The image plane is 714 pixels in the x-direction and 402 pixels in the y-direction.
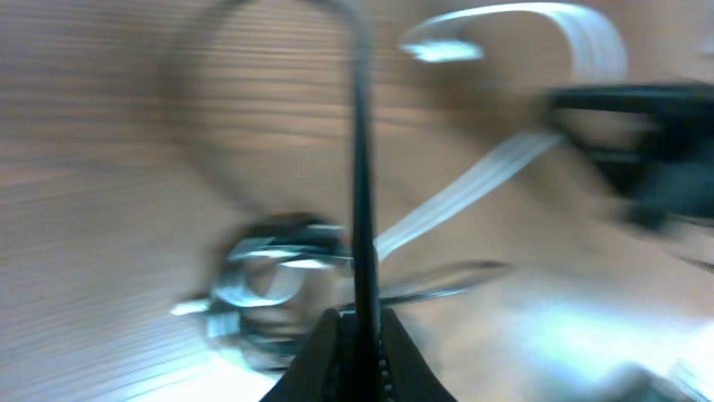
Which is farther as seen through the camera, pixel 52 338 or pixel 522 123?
pixel 522 123

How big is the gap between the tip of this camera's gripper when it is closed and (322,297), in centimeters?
22.6

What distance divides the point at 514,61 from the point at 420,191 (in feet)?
0.923

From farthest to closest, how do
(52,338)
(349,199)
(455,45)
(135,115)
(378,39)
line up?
(455,45), (378,39), (349,199), (135,115), (52,338)

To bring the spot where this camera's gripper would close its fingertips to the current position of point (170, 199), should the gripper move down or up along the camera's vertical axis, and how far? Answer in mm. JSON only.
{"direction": "up", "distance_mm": 35}

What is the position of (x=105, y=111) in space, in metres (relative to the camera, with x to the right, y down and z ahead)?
(-0.182, -0.064, 0.256)

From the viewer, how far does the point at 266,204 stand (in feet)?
0.994

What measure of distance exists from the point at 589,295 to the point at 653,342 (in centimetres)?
18.1

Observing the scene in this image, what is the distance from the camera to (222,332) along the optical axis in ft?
0.885

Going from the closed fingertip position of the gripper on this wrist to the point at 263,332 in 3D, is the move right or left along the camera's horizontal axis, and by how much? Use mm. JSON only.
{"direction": "left", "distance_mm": 75}

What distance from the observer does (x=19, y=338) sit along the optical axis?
214mm

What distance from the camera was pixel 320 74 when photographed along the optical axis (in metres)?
0.352

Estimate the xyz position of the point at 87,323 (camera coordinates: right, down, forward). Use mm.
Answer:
(-175, 78, 231)

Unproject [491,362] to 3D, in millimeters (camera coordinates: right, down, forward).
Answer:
(145, 177, 397)

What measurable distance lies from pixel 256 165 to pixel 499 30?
41.5cm

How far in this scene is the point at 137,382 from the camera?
0.239m

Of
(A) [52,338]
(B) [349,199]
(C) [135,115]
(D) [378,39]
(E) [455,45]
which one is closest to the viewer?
(A) [52,338]

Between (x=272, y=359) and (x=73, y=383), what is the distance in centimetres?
12.6

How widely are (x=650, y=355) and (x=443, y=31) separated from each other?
23.07 inches

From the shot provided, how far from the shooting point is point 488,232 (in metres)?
0.431

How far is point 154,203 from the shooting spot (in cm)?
26.2

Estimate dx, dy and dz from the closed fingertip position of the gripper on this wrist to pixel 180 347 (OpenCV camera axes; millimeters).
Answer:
(-126, 70, 159)

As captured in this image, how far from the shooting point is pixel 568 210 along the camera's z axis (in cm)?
52.1

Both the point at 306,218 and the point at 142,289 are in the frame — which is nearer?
the point at 142,289

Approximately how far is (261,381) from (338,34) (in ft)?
1.080

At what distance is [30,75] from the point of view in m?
0.238

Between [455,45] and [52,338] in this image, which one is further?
[455,45]
